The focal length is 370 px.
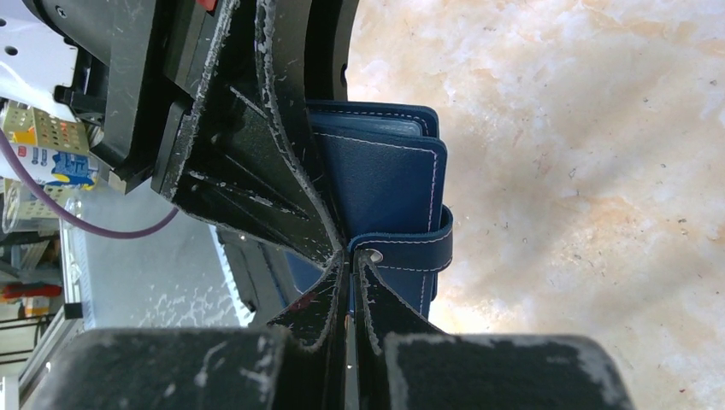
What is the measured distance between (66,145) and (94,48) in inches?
28.41

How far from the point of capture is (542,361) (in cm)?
3.2

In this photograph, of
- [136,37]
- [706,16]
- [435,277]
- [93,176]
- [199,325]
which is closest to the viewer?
[136,37]

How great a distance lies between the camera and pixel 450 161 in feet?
0.83

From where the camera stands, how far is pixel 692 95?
0.589 ft

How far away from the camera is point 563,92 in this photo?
0.21 m

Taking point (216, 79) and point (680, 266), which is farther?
point (680, 266)

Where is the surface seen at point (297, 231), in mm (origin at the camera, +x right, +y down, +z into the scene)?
(-26, 10, 151)

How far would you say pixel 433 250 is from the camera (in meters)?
0.14

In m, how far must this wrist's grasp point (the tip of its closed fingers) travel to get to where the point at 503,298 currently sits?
0.12

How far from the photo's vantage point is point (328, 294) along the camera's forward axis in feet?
0.32

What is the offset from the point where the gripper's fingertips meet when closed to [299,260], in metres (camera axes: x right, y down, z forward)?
(-0.026, 0.005, 0.030)

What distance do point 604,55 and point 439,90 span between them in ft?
0.33

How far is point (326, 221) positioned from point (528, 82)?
0.552ft

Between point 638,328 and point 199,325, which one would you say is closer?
point 638,328

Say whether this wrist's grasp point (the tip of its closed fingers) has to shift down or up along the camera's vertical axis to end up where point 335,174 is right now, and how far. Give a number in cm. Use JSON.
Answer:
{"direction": "up", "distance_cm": 3.2}

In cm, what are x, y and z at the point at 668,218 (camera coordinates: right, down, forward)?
(15.0, 0.5, 18.0)

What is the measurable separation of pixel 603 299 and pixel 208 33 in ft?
0.70

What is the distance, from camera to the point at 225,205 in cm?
14.7

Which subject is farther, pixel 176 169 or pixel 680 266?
pixel 680 266

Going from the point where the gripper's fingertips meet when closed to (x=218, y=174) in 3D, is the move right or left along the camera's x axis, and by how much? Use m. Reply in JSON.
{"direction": "left", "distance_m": 0.049}

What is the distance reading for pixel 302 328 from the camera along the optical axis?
0.07 metres

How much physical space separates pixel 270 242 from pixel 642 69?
0.687 ft

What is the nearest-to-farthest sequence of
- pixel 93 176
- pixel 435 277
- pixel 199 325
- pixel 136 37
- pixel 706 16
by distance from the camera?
pixel 136 37 < pixel 435 277 < pixel 706 16 < pixel 199 325 < pixel 93 176

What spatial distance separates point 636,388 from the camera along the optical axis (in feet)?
0.59

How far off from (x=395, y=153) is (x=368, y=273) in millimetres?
40

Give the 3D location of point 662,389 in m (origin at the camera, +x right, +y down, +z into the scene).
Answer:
(0.142, 0.087, 0.174)
